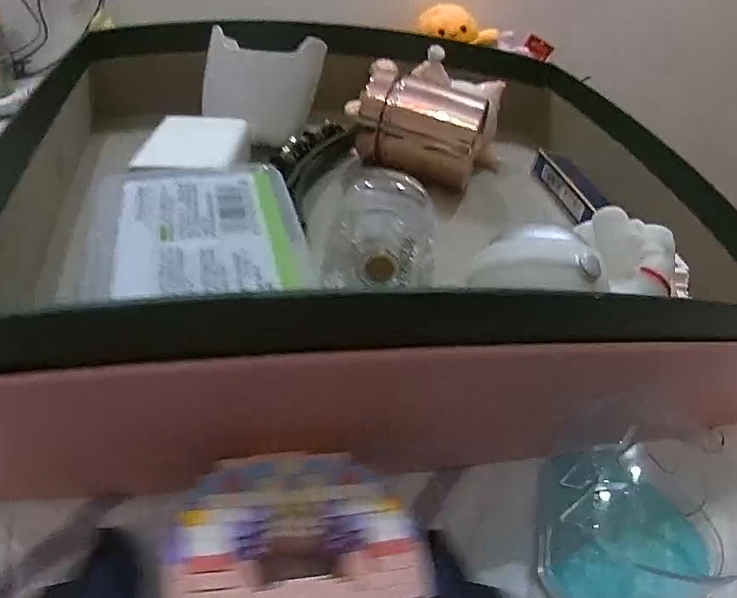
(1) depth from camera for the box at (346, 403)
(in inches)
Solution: Looks like 4.0 in.
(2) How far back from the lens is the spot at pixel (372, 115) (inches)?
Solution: It's roughly 8.9 in from the lens.
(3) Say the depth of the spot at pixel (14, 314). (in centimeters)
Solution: Somewhere near 7.1 cm.
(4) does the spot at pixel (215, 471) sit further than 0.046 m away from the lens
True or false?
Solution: true
